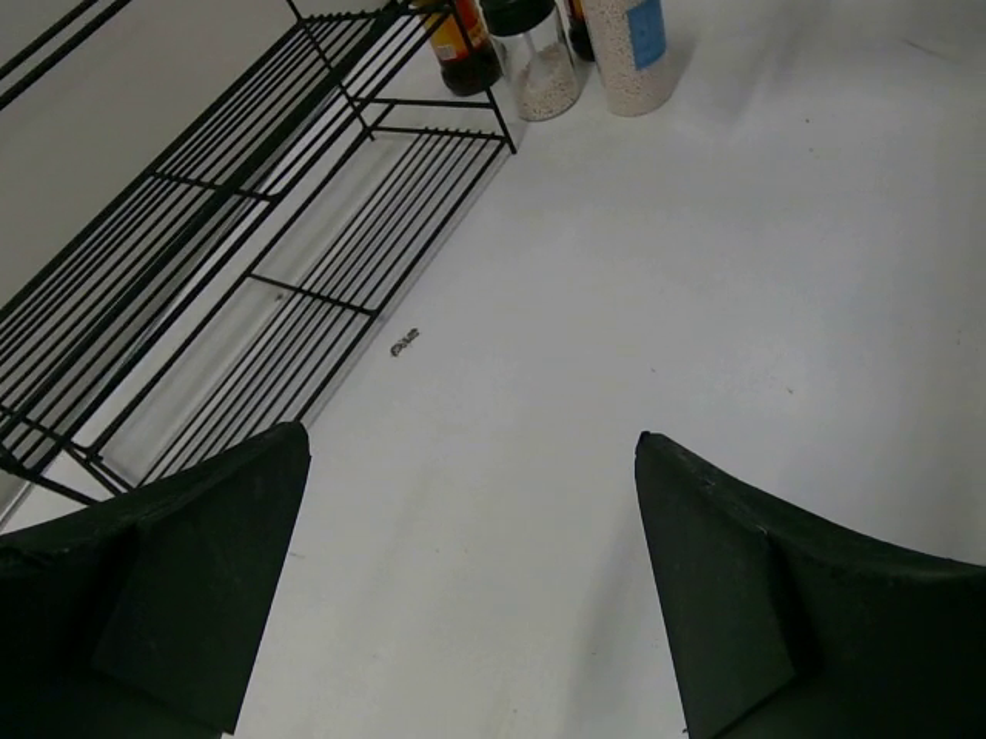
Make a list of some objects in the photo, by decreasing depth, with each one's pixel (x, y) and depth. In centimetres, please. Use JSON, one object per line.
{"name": "brown bottle", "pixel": [466, 73], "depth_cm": 62.1}
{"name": "brown bottle", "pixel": [578, 34], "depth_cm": 57.8}
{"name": "clear glass spice jar", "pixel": [536, 59], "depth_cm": 53.0}
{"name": "clear container with blue label", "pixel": [629, 39], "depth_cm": 47.3}

